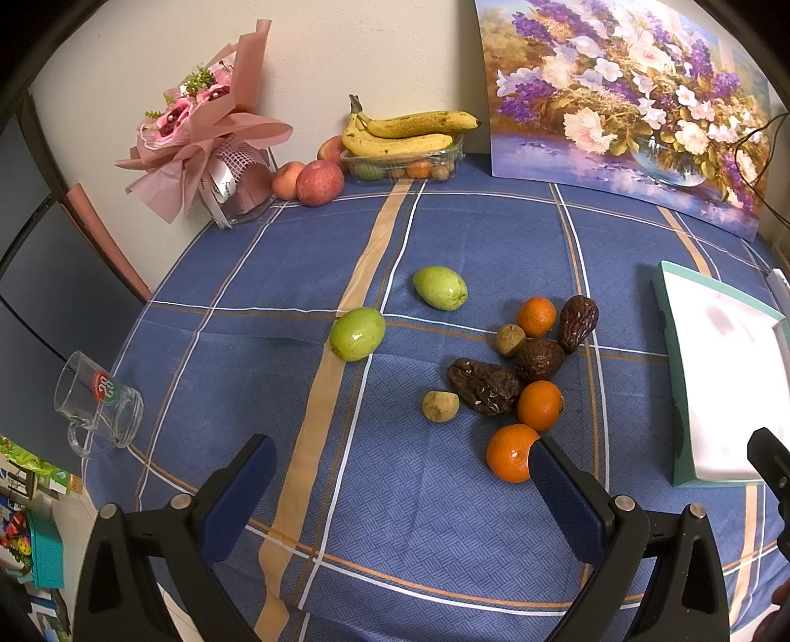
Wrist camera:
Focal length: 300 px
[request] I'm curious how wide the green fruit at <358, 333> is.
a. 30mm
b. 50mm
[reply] b.
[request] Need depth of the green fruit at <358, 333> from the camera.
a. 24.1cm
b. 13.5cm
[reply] a.
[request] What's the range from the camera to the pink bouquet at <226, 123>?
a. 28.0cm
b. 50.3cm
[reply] a.
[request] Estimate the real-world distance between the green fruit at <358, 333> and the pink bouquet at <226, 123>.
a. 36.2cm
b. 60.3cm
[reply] a.
